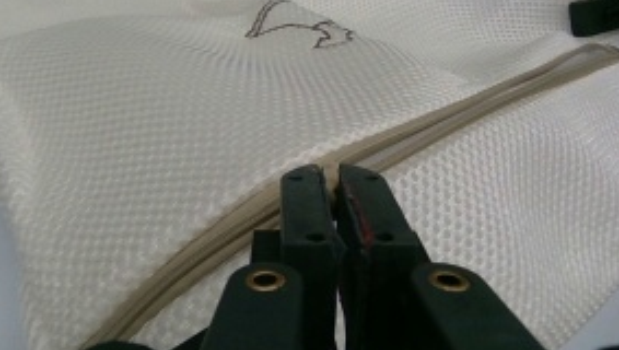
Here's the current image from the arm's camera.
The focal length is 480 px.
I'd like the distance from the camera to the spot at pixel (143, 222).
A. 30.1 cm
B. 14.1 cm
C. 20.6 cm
B
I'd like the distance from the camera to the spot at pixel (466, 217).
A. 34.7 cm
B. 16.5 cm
B
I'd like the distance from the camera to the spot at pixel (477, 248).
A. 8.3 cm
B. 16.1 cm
B
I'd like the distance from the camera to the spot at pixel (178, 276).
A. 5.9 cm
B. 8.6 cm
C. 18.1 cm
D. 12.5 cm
D
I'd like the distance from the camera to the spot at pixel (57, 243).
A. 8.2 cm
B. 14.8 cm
B
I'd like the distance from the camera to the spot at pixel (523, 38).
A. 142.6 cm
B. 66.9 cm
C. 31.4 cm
C
